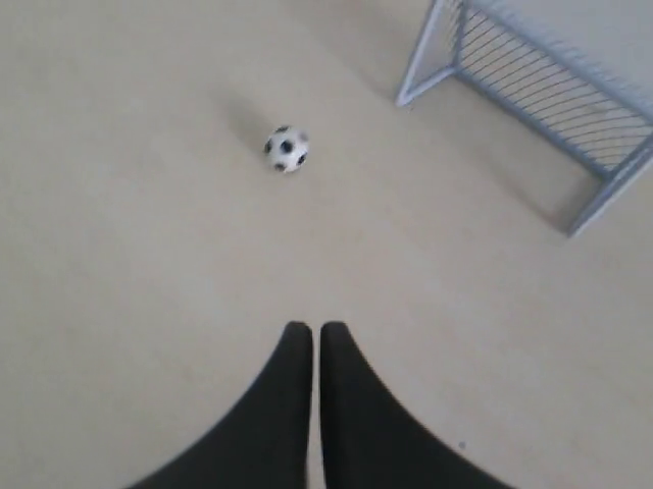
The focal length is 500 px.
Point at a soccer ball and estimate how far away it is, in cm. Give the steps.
Location: (287, 147)
Endpoints: (276, 170), (297, 129)
Span in pixels = √((297 - 276)² + (170 - 129)²) = 46 px
True span ≈ 3.9 cm
Distance = focal length · true span / span in pixels = 500 · 3.9 / 46 = 42.4 cm
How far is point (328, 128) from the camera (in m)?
0.47
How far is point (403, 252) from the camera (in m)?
0.41
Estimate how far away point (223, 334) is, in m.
0.35
